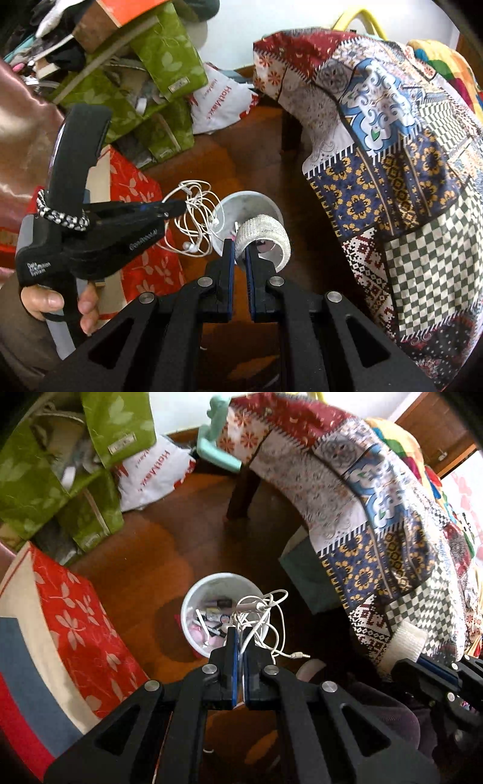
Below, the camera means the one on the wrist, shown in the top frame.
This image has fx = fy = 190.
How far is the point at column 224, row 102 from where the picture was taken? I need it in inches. 28.1
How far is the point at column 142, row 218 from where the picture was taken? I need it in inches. 5.2
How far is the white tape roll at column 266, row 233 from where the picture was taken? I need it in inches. 4.7
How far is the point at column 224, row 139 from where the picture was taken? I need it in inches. 31.5
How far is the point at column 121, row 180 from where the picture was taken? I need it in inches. 18.9
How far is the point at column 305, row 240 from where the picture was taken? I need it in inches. 23.4
